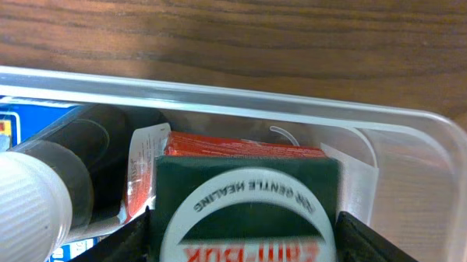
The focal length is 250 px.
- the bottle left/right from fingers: left: 5 cm
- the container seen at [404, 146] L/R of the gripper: right
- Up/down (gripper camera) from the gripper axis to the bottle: up
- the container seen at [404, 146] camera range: 17 cm
